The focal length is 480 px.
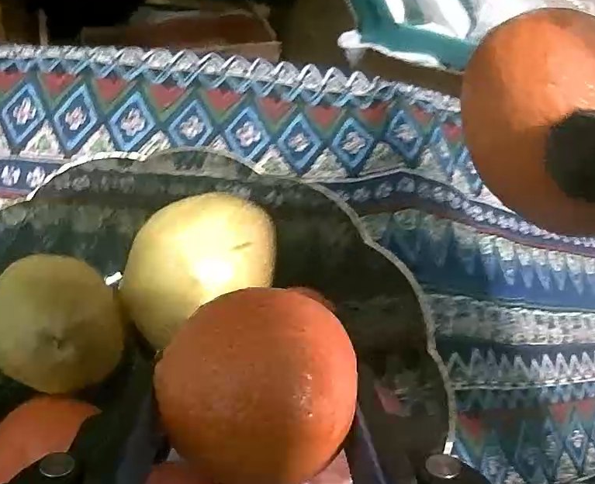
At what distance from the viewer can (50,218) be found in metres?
0.210

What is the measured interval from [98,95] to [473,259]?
0.262m

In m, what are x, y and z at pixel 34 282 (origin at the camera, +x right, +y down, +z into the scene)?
(-0.102, 0.016, 0.164)

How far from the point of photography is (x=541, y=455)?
0.258 metres

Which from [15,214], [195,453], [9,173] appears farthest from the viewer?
[9,173]

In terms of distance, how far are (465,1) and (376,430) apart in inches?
23.19

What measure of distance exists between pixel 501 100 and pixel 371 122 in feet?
0.746

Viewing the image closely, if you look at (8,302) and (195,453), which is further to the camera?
(8,302)

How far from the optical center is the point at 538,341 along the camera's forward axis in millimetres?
303

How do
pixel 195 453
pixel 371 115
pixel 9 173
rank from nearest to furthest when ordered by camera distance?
pixel 195 453, pixel 9 173, pixel 371 115

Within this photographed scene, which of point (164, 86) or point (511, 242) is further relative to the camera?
point (511, 242)

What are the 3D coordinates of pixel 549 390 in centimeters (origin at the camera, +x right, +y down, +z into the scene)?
(17.9, 10.2, 28.9)

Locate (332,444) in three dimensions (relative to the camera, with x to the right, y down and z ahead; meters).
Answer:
(0.008, 0.042, 0.093)

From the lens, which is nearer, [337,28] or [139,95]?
[139,95]

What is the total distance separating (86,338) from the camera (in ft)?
0.533

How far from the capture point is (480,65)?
10.4cm

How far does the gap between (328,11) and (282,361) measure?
0.539m

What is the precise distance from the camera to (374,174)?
0.982 ft

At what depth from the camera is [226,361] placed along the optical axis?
0.092 metres

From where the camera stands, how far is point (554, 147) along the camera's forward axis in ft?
0.284

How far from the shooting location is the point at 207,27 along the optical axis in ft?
2.219

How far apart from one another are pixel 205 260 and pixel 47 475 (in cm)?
13.4

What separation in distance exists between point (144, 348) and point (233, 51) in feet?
1.722
